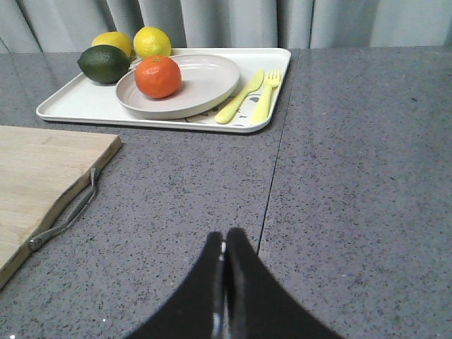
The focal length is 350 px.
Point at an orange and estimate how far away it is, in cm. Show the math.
Pixel: (157, 73)
Endpoints: (135, 76), (181, 76)
Size in pixels = 181 - 135 = 46 px
Real size ≈ 7.0 cm
Distance from the camera = focal length · real size / size in pixels = 350 · 7.0 / 46 = 53.3 cm
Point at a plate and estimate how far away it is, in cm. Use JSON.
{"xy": [210, 77], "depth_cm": 59.8}
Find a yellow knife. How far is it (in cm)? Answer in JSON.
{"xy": [224, 116], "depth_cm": 48.6}
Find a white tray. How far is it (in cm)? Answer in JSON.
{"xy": [85, 102], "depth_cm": 58.2}
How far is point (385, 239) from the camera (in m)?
0.31
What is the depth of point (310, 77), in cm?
57.5
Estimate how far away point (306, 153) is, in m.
0.42
